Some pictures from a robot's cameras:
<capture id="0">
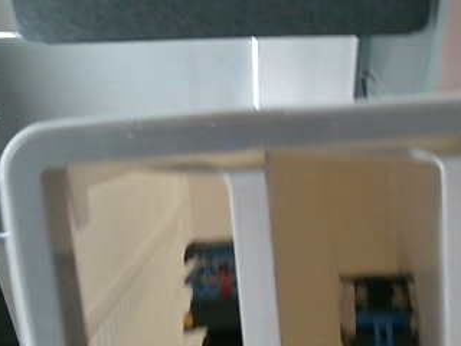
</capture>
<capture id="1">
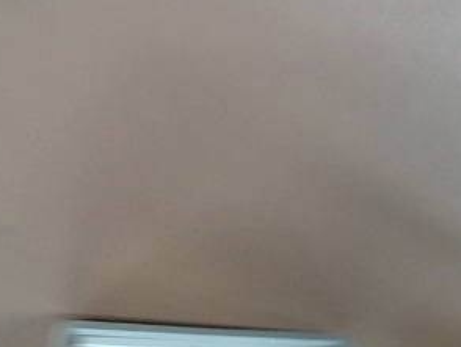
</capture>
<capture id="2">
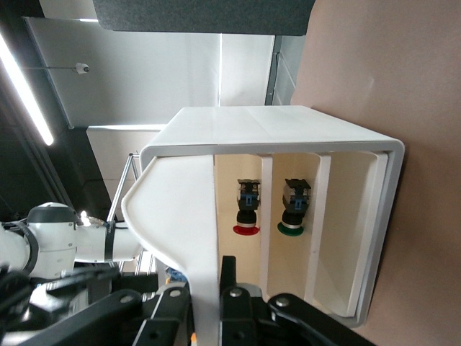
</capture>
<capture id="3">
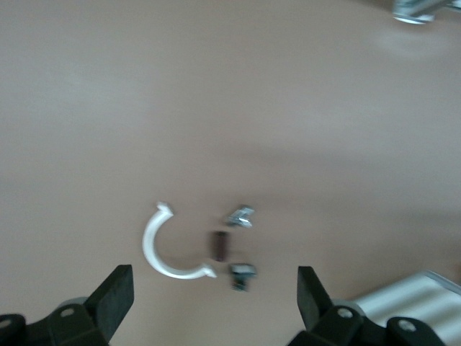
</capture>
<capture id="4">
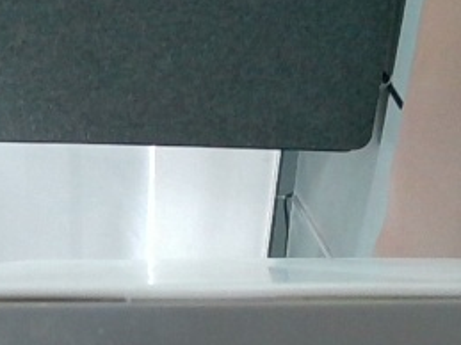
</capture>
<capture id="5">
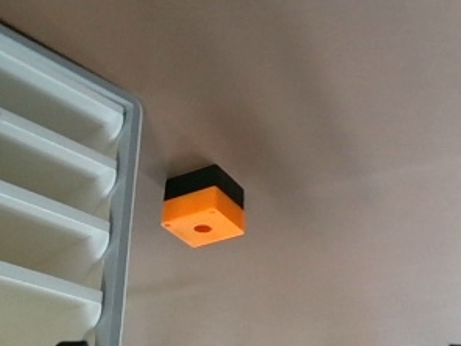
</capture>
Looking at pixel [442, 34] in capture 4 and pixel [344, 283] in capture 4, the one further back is pixel [442, 34] in capture 4.
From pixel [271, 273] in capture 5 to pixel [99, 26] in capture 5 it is 0.571 m.
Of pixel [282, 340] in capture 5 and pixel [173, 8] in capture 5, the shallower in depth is pixel [173, 8] in capture 5.
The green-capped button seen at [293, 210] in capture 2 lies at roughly 0.390 m from the camera.
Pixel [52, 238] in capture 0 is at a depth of 0.169 m.
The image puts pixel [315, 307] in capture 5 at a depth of 1.142 m.
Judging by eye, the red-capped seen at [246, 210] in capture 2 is 0.404 m from the camera.
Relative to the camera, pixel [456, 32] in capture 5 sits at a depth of 0.553 m.
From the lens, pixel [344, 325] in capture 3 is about 0.098 m away.
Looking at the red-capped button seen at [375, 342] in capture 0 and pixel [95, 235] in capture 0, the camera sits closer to pixel [95, 235] in capture 0.
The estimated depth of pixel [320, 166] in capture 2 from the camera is 0.322 m.
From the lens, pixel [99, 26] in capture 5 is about 0.569 m away.
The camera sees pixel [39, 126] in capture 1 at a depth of 0.484 m.
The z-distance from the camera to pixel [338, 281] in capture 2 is 0.426 m.
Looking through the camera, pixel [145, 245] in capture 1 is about 0.548 m away.
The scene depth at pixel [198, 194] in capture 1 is 0.528 m.
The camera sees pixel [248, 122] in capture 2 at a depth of 0.414 m.
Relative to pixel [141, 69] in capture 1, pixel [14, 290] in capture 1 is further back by 0.085 m.
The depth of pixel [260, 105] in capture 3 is 0.586 m.
